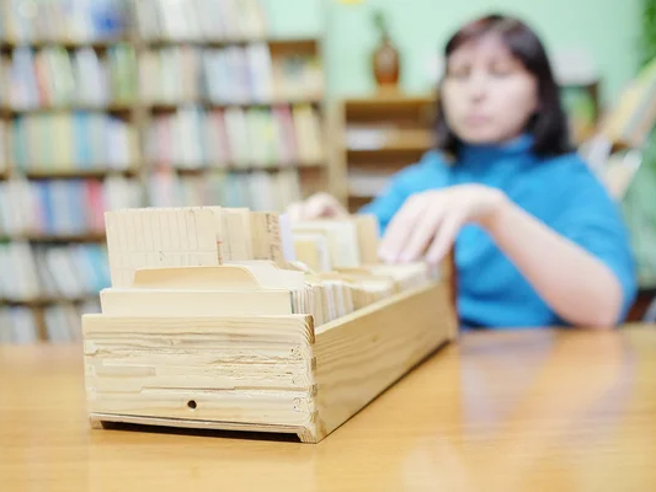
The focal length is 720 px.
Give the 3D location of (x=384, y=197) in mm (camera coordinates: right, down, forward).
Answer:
(145, -124, 1831)

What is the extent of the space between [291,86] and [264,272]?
3307mm

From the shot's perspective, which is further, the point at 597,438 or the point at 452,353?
the point at 452,353

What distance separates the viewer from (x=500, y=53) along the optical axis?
149 cm

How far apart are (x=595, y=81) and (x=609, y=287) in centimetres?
308

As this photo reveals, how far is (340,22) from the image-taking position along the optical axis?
160 inches

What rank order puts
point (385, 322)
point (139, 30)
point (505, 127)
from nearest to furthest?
1. point (385, 322)
2. point (505, 127)
3. point (139, 30)

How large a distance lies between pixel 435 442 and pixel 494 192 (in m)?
0.61

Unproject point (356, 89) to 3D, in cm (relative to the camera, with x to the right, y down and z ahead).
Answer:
(16, -89, 407)

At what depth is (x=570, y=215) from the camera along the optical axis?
1.47 meters

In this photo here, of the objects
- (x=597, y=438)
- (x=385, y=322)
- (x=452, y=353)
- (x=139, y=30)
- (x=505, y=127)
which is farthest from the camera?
(x=139, y=30)

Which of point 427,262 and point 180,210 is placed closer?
point 180,210

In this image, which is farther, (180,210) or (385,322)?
(385,322)

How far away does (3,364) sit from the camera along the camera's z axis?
3.36ft

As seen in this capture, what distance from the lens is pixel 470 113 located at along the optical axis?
4.85 ft

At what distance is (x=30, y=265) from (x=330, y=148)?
1659 mm

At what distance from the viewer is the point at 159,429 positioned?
601 mm

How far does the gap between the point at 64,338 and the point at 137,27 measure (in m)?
1.64

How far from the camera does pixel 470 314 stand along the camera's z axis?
4.98 ft

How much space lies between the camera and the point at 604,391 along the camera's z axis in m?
0.70

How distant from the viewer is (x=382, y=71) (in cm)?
380

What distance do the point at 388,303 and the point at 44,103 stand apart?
3355 mm

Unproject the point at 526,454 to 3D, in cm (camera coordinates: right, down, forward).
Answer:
(14, 15, 50)
